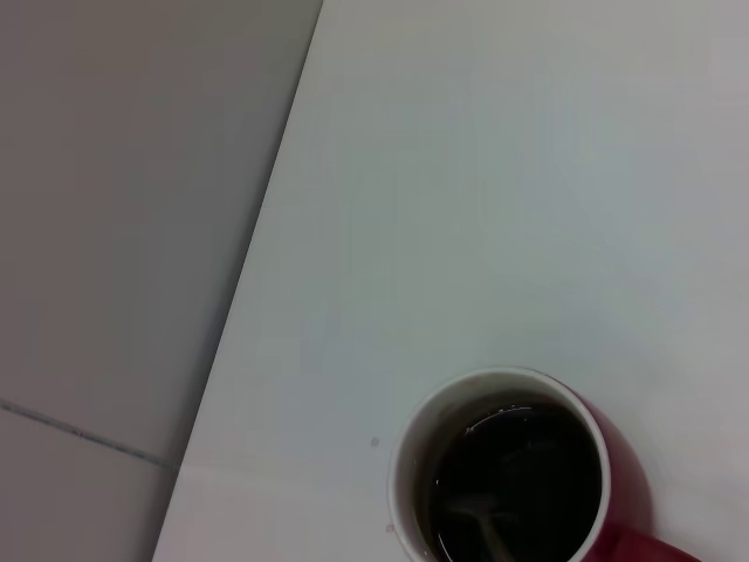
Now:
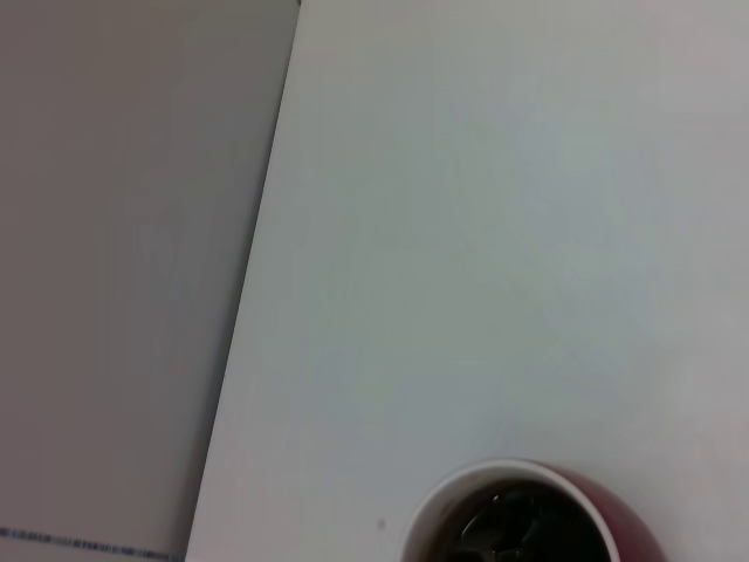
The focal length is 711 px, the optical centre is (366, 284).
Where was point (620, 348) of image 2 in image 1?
[625, 284]
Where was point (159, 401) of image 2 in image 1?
[166, 310]
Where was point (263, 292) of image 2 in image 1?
[274, 219]
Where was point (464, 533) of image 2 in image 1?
[458, 444]
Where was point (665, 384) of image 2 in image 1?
[666, 320]
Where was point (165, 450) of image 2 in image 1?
[168, 359]
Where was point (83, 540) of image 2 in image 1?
[83, 430]
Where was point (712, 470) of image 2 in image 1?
[705, 401]
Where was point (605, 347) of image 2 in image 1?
[610, 283]
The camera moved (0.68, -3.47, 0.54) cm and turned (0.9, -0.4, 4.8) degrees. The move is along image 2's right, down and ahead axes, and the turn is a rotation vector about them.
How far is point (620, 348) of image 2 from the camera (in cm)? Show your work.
In image 1: (625, 284)
Lens distortion: small
Corrected for the turn = (625, 284) rotated by (-0.9, 0.4, -4.8) degrees = (630, 273)
Disparity in y = 273 - 348 = -75 px
Pixels from centre = 273 - 284 = -11 px
Depth = (focal length * move down - pixels from centre * move ahead) / disparity = (711 * (-3.47) - (-11) * 0.54) / (-75) = (-2467.17 - (-5.94)) / (-75) = -2461.23 / (-75) = 32.8 cm
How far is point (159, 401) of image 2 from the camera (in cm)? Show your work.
In image 1: (166, 310)
Lens distortion: small
Corrected for the turn = (166, 310) rotated by (-0.9, 0.4, -4.8) degrees = (175, 338)
Disparity in y = 338 - 401 = -63 px
Pixels from centre = 338 - 284 = 54 px
Depth = (focal length * move down - pixels from centre * move ahead) / disparity = (711 * (-3.47) - 54 * 0.54) / (-63) = (-2467.17 - 29.16) / (-63) = -2496.33 / (-63) = 39.6 cm
